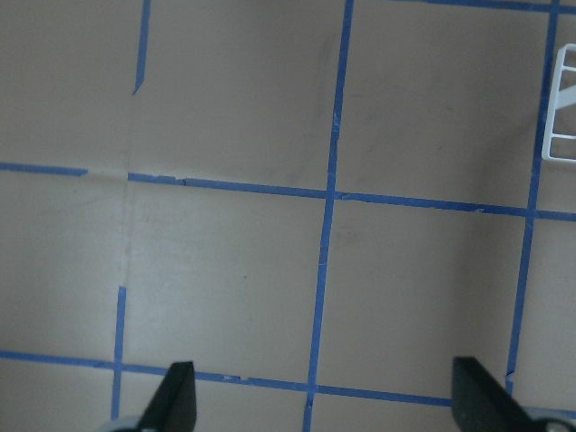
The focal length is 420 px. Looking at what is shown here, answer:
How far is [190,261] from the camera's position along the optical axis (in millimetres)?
524

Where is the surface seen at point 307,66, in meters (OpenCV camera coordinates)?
(0.024, -0.178, 0.503)

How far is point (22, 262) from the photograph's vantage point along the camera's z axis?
53.6 cm

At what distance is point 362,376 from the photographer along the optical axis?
1.705ft

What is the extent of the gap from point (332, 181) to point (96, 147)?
29.4 centimetres

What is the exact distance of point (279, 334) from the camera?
522 millimetres

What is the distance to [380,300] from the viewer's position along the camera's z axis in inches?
20.22

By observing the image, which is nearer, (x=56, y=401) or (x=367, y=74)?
(x=367, y=74)

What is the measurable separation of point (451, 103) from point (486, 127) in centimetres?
5.1

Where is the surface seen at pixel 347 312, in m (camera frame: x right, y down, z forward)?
(0.073, 0.118, 0.517)

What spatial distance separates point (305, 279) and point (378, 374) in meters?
0.148

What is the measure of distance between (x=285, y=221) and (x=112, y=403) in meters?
0.322

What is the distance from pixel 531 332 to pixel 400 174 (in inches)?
9.73

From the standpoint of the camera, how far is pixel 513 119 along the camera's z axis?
49.4 cm

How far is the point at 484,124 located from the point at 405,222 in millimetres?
148

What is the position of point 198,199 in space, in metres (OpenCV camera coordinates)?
(-0.110, -0.021, 0.519)

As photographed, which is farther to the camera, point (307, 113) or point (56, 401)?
point (56, 401)

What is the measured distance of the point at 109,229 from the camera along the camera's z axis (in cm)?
52.7

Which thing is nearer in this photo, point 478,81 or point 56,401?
point 478,81

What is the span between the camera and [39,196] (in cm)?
53.0

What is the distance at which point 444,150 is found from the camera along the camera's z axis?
500 mm
